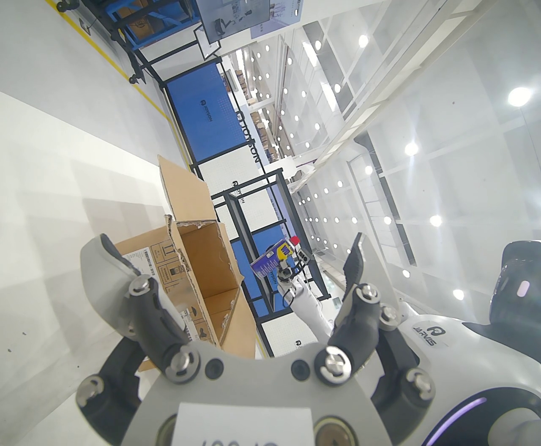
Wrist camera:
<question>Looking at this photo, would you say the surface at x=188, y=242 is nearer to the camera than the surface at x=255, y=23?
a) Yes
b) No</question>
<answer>a)</answer>
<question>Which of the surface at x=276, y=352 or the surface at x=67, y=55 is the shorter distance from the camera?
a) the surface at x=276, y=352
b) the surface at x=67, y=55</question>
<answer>b)</answer>
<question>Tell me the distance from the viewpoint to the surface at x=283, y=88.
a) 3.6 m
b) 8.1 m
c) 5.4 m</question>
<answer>c)</answer>
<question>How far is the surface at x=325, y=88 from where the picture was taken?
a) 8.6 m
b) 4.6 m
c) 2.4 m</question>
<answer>b)</answer>
